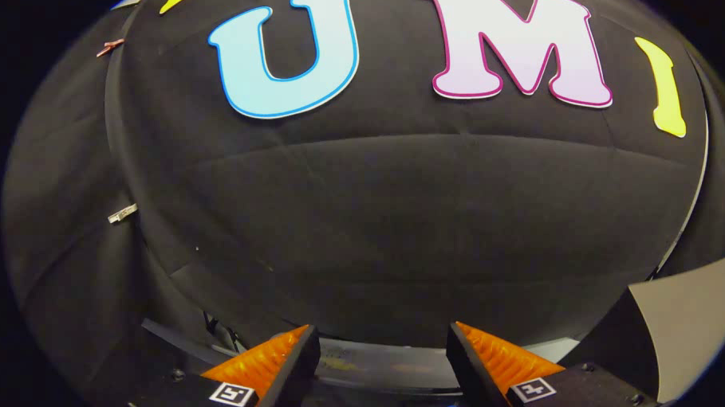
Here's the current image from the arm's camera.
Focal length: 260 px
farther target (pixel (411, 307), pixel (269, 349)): pixel (411, 307)
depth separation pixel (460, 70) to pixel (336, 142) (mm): 103
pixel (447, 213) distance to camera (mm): 472
